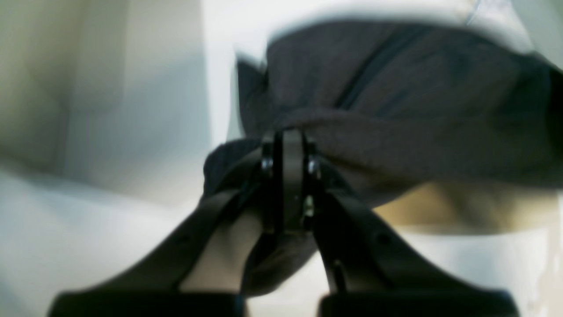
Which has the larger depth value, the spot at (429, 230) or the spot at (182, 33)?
The spot at (182, 33)
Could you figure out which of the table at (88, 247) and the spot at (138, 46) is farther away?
The spot at (138, 46)
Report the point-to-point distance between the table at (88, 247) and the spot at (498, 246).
514 millimeters
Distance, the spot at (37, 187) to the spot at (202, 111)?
223 millimeters
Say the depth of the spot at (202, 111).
352 millimeters
